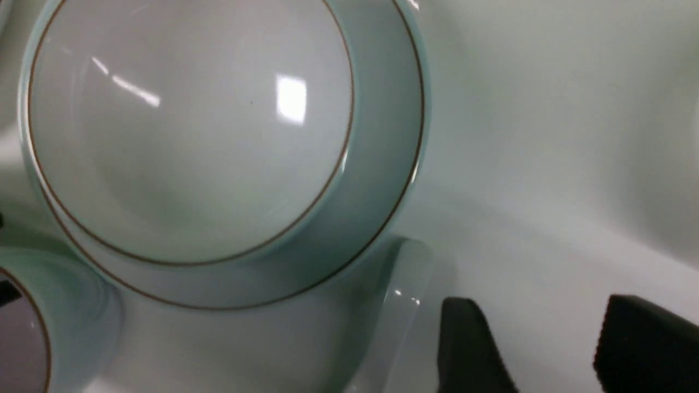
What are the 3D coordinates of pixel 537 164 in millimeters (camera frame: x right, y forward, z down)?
(83, 232, -19)

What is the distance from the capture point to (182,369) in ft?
0.78

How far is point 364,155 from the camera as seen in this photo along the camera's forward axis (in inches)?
8.87

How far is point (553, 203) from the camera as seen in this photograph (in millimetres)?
231

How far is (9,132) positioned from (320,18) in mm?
163

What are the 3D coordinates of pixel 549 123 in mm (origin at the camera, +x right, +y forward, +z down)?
(88, 232, -38)

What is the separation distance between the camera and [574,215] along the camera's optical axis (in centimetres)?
23.1

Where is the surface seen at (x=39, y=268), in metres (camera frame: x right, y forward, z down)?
(-0.139, 0.215, 0.027)

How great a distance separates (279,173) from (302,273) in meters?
0.05

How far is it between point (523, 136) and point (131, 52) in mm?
186

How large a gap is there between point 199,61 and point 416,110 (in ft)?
0.34

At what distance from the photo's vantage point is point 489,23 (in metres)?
0.23

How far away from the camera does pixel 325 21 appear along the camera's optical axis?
0.737ft

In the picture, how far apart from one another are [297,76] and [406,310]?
12.1cm

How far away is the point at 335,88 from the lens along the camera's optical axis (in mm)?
228

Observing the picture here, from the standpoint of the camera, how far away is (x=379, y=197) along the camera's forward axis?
0.22 m

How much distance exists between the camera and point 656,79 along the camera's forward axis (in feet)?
0.75

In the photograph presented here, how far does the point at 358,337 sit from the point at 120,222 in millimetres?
124
